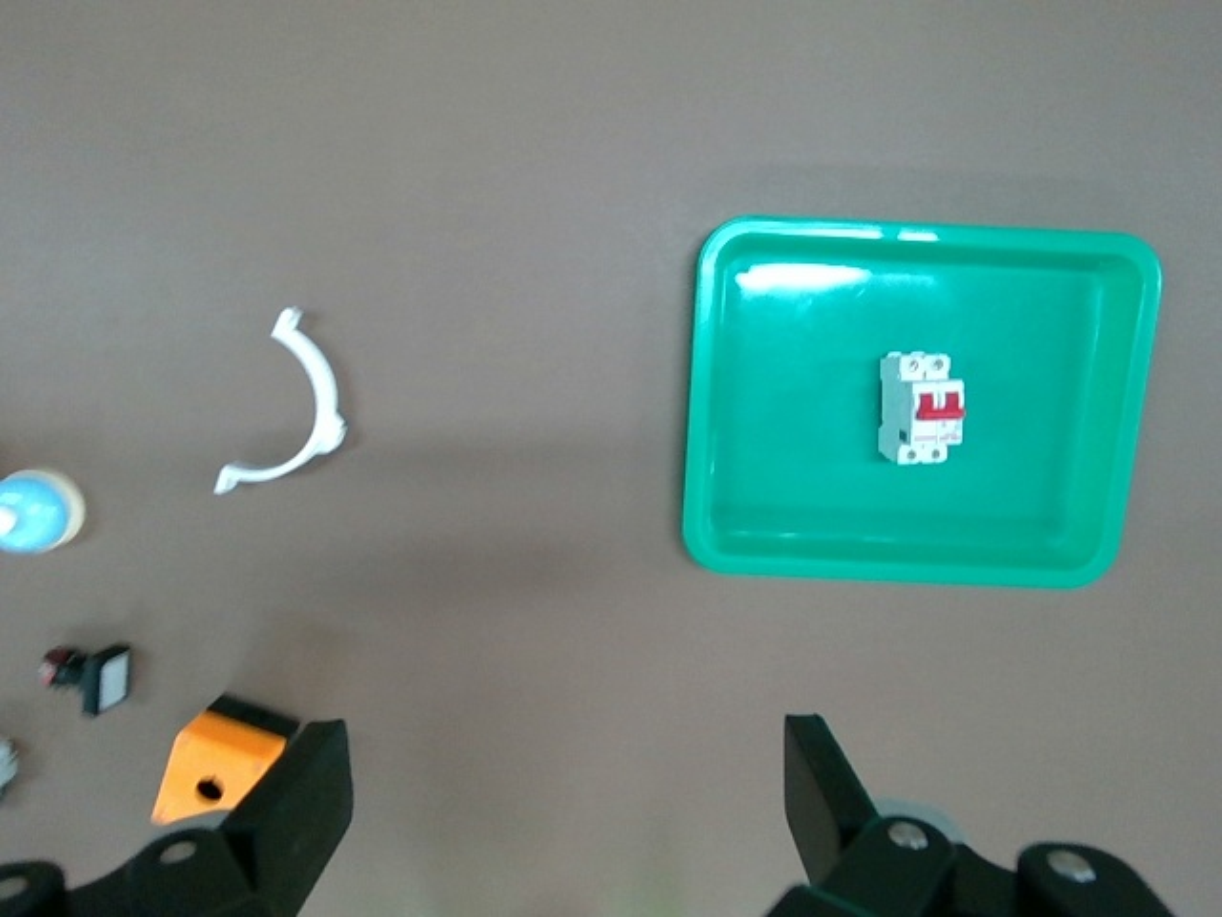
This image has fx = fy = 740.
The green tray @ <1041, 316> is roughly 33.1 centimeters across.
